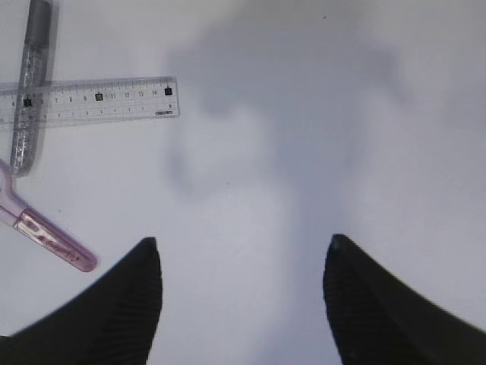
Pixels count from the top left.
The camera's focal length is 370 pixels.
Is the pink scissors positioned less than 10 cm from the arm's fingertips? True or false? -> false
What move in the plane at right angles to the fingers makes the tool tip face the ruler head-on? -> 12.9 cm to the left, 0.0 cm up
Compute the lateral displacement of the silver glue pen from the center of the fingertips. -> 14.3 cm to the left
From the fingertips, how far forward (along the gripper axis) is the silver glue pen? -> 18.6 cm
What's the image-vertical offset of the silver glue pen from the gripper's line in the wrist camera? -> 4.2 cm up
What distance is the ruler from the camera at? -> 28.1 cm
